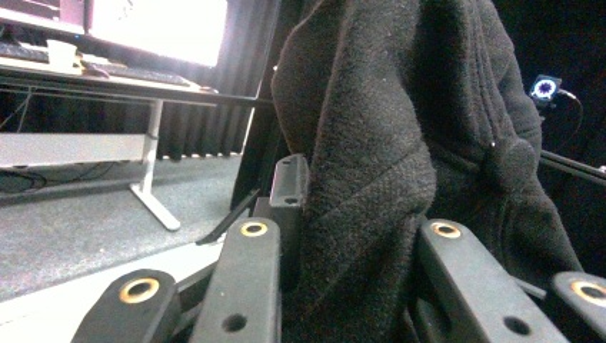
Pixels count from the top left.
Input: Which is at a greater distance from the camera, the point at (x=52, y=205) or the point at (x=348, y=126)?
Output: the point at (x=52, y=205)
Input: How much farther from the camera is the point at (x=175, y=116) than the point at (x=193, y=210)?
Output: 0.34 m
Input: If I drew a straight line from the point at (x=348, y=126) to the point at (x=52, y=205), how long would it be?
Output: 1.97 m
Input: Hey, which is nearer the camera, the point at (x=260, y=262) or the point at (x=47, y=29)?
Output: the point at (x=260, y=262)
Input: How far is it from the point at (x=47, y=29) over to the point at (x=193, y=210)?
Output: 1.11 m
